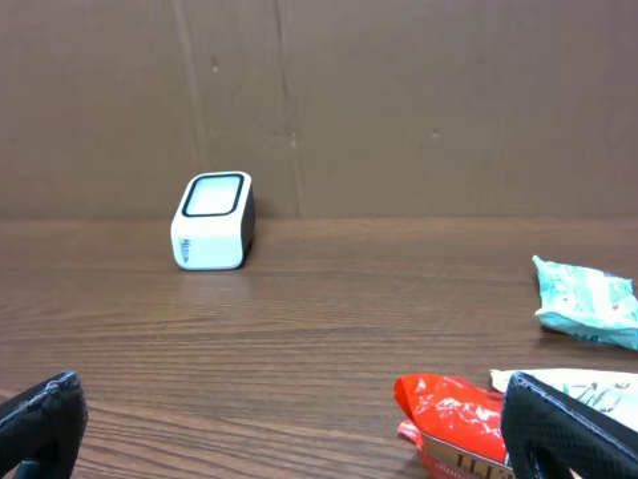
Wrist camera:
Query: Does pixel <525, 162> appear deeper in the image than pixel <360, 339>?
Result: yes
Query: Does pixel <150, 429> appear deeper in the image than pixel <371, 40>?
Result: no
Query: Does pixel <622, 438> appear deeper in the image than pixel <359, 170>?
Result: no
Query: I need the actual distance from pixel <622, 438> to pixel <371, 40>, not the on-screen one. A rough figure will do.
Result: Estimated: 55 centimetres.
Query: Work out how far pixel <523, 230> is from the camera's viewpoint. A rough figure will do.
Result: I'd say 56 centimetres.
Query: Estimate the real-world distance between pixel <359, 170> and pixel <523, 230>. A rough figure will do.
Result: roughly 22 centimetres
